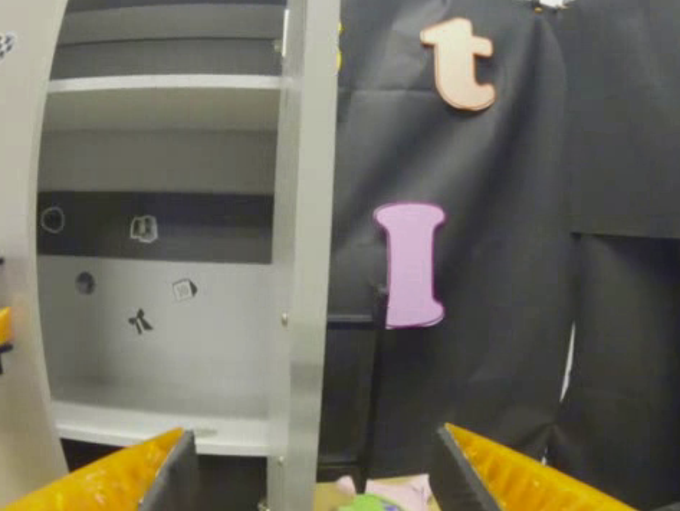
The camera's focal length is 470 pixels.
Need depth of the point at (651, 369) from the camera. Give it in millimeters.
708 millimeters
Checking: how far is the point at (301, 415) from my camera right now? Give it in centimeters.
15.9 centimeters
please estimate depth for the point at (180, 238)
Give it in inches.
23.2 inches
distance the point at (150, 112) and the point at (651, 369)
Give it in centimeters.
90.2 centimeters
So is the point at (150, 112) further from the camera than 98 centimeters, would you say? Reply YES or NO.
NO
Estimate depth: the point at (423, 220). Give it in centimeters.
80.2 centimeters
